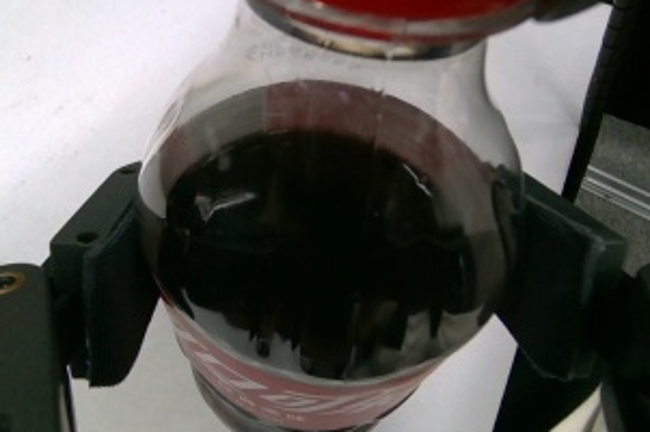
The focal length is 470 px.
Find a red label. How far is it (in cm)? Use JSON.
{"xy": [301, 405], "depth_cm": 8.3}
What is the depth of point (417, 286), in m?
0.070
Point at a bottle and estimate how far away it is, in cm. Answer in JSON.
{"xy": [333, 176], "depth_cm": 6.5}
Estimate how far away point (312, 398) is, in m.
0.080
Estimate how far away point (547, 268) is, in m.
0.082
